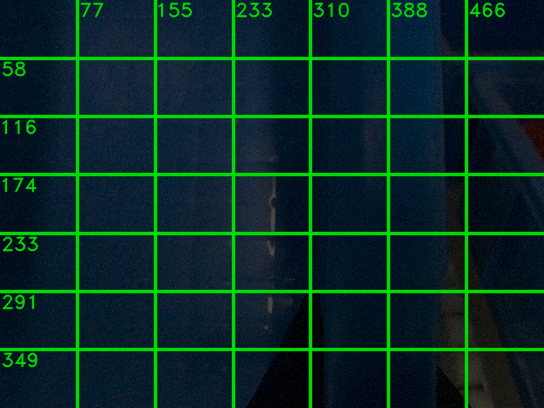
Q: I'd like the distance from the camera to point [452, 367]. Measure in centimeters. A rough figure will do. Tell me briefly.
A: Roughly 39 cm.
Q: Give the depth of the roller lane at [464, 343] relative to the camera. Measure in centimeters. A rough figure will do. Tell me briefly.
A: 40 cm.
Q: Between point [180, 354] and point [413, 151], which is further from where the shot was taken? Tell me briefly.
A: The farther one is point [180, 354].
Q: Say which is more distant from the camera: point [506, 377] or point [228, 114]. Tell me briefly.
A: Point [506, 377], I'd say.
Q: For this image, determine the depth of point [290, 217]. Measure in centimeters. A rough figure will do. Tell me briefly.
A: About 22 cm.
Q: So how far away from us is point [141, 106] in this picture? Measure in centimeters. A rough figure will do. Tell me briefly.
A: Depth: 24 cm.
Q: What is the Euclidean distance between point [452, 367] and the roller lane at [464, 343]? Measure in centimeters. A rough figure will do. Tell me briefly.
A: 3 cm
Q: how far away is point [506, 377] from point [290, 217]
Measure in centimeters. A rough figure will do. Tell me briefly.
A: They're about 29 cm apart.
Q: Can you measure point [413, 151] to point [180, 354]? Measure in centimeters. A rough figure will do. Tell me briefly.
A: Roughly 19 cm in a straight line.
